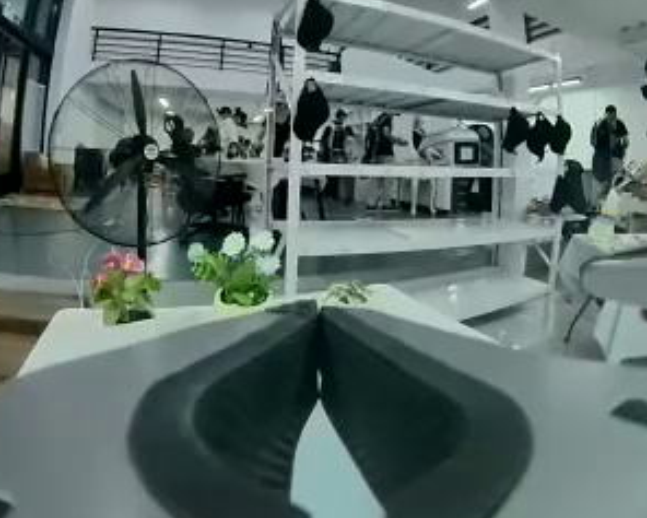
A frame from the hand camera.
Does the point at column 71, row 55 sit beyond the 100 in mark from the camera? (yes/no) yes
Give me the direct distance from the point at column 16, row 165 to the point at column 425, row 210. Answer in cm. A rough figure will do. About 639 cm.
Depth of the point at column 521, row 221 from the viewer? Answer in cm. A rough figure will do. 242 cm, roughly.
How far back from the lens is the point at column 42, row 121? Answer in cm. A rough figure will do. It's roughly 443 cm from the lens.
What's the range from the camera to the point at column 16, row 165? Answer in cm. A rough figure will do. I'd say 387 cm.
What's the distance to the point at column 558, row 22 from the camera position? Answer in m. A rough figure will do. Depth: 2.38 m.
